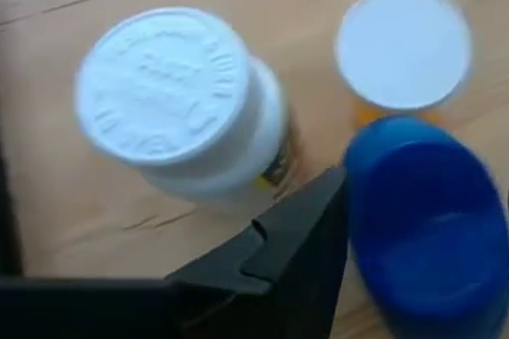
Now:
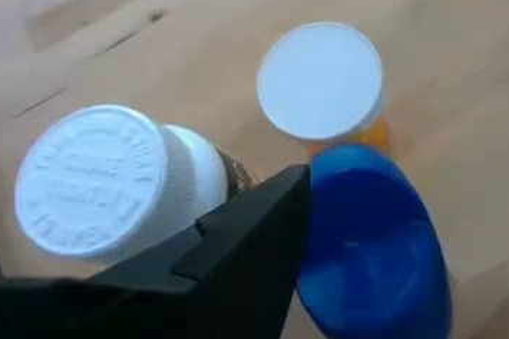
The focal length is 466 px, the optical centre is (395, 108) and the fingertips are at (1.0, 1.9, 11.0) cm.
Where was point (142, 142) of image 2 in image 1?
[224, 56]
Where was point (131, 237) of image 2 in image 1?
[200, 153]
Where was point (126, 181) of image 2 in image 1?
[203, 94]
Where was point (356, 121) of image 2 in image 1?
[437, 99]
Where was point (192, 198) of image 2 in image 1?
[255, 132]
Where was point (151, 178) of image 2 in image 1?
[230, 96]
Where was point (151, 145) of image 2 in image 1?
[233, 61]
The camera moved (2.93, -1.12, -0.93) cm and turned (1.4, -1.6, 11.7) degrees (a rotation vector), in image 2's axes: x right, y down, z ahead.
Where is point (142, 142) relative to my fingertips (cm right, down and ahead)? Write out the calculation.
Match in image 1: (224, 56)
Lens distortion: small
Corrected for the turn = (224, 56) rotated by (-1.4, 1.6, -11.7) degrees = (233, 102)
Disparity in x = 233 - 142 = 91 px
Pixels from centre = 233 - 395 = -162 px
Depth = (focal length × move right - pixels from centre × move ahead) / disparity = (466 × 2.93 - (-162) × (-0.93)) / 91 = (1365.38 - 150.66) / 91 = 1214.72 / 91 = 13.3 cm
Right of the camera = (x - centre x) × depth / focal length = (142 - 395) × 13.3 / 466 = -7.2 cm
Down from the camera = (y - centre y) × depth / focal length = (142 - 108) × 13.3 / 466 = 1.0 cm
From the fingertips = (right, down, depth) - fingertips = (-7.2, 1.0, 13.3) - (1.0, 1.9, 11.0) = (-8.2, -0.9, 2.3) cm
Between the fingers? no
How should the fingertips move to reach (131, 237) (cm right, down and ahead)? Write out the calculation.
Match in image 1: (200, 153)
Lens distortion: small
Corrected for the turn = (200, 153) rotated by (-1.4, 1.6, -11.7) degrees = (229, 201)
Disparity in x = 229 - 131 = 98 px
Pixels from centre = 229 - 395 = -166 px
Depth = (focal length × move right - pixels from centre × move ahead) / disparity = (466 × 2.93 - (-166) × (-0.93)) / 98 = (1365.38 - 154.38) / 98 = 1211 / 98 = 12.4 cm
Right of the camera = (x - centre x) × depth / focal length = (131 - 395) × 12.4 / 466 = -7.0 cm
Down from the camera = (y - centre y) × depth / focal length = (237 - 108) × 12.4 / 466 = 3.4 cm
From the fingertips = (right, down, depth) - fingertips = (-7.0, 3.4, 12.4) - (1.0, 1.9, 11.0) = (-8.0, 1.5, 1.4) cm
Between the fingers? no
